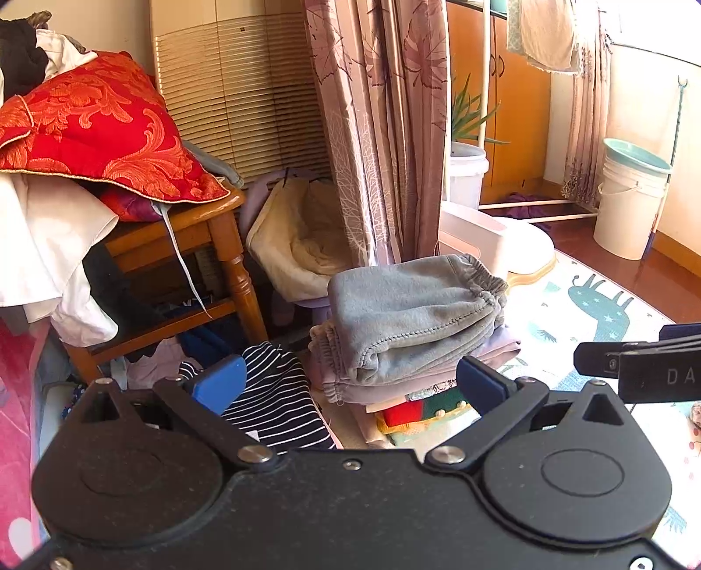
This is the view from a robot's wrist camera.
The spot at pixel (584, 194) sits 132 centimetres from the camera.
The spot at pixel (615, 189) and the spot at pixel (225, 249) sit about 145 centimetres from each other.
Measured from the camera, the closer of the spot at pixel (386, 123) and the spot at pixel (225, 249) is the spot at pixel (225, 249).
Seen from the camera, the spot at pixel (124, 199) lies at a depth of 36 centimetres.
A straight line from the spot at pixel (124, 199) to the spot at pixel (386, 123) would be 51 centimetres long.
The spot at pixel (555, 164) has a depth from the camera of 153 centimetres.
